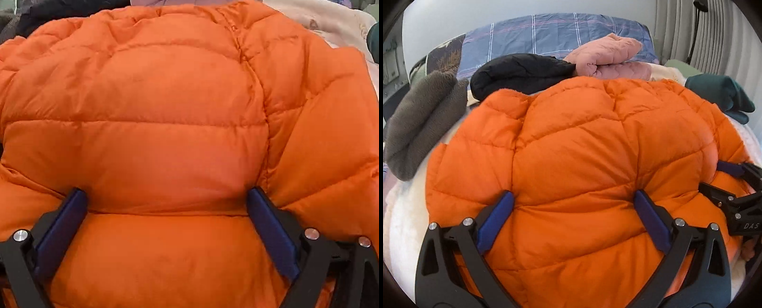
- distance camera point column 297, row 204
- 10 cm.
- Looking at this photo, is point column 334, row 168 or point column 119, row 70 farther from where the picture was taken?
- Point column 119, row 70.
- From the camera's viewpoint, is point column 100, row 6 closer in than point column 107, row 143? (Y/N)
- N.
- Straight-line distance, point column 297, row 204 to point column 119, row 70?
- 12 cm.
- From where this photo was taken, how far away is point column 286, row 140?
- 11 cm.
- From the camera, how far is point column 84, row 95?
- 11 cm.
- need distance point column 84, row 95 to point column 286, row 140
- 12 cm.
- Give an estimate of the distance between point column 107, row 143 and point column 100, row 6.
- 33 cm.
